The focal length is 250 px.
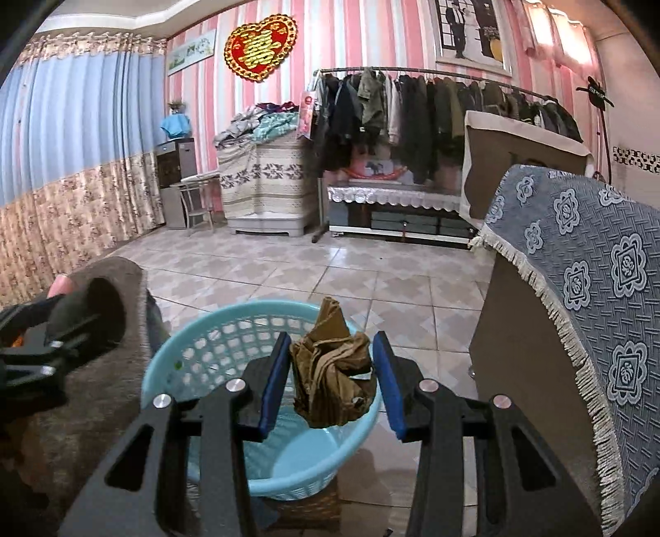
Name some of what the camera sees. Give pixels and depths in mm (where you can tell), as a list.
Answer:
- crumpled brown paper wad [332, 380]: 97 mm
- brown rug [107, 372]
- blue basket [198, 343]: 294 mm

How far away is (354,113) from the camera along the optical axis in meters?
1.480

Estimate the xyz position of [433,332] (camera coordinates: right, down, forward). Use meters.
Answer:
(0.428, 0.254, 0.975)

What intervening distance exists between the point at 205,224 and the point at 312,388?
2.810 m

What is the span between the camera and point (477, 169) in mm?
1249

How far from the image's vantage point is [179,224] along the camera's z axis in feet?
8.083

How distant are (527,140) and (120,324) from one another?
1970mm

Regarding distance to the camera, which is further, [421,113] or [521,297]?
[421,113]

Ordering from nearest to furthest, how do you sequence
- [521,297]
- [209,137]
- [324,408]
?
[324,408] < [521,297] < [209,137]

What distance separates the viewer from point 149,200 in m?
2.309

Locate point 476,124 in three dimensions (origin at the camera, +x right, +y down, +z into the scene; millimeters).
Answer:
(863, -867, 1141)

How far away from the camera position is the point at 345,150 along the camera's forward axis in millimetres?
1805

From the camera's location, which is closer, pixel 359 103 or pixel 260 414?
pixel 260 414

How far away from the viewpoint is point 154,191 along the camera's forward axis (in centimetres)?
233.7

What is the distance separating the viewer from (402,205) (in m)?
1.778

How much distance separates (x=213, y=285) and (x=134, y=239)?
5.976 ft

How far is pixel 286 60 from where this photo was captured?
172.5 centimetres

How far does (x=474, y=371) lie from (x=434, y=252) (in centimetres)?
114.0
